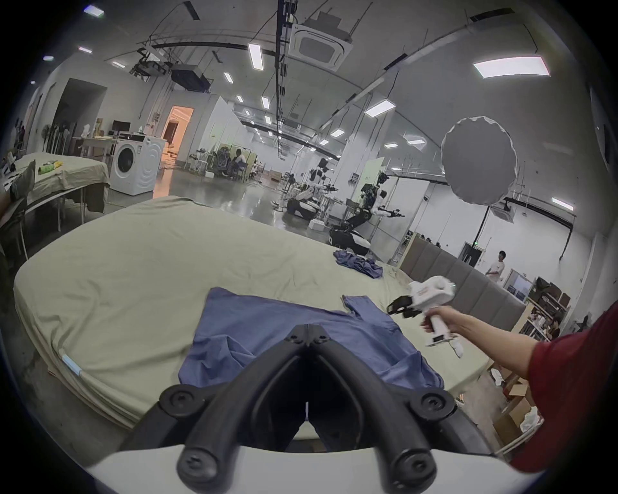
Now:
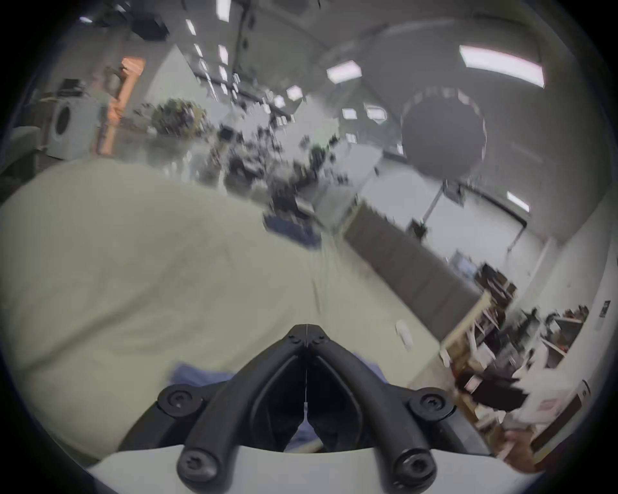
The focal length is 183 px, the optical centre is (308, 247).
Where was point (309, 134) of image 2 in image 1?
[358, 171]
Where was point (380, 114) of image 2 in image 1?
[420, 141]
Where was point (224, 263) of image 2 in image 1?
[314, 289]
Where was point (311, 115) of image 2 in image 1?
[356, 153]
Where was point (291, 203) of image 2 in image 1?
[348, 237]
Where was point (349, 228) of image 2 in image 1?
[405, 258]
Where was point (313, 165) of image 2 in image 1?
[365, 201]
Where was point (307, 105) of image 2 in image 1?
[352, 144]
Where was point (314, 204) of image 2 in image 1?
[369, 237]
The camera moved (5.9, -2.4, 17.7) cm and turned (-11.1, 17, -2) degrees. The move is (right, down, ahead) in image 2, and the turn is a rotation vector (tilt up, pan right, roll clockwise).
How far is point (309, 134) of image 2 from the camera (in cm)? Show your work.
Same point in image 1: (358, 171)
Lens distortion: too large to triangulate
Estimated depth ≈ 549.1 cm
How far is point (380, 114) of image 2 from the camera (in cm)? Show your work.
Same point in image 1: (420, 141)
Lens distortion: too large to triangulate
Estimated depth ≈ 638.4 cm
